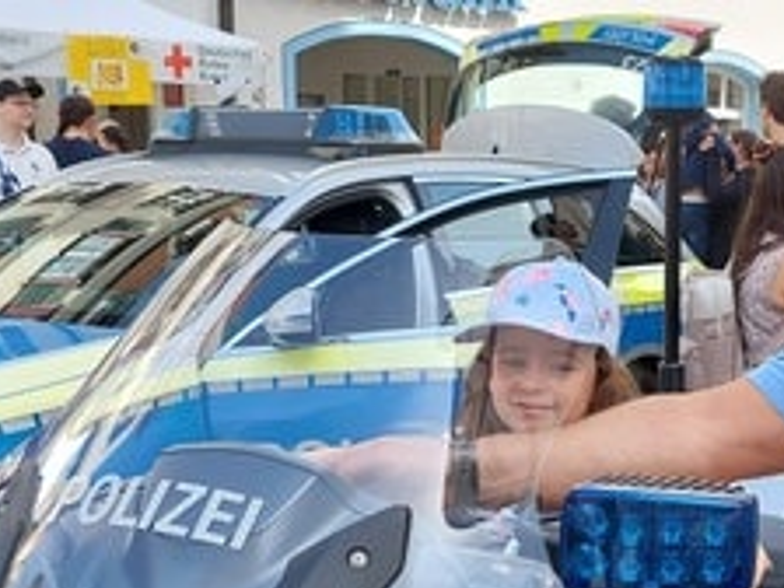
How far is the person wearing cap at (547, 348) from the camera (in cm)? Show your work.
Opposite edges: (461, 392), (640, 392)
True size ~ 27.1 cm
Apparent size = 640 - 461 = 179 px
Focal length ~ 1490 px
Distance = focal length * true size / apparent size = 1490 * 27.1 / 179 = 225.6 cm
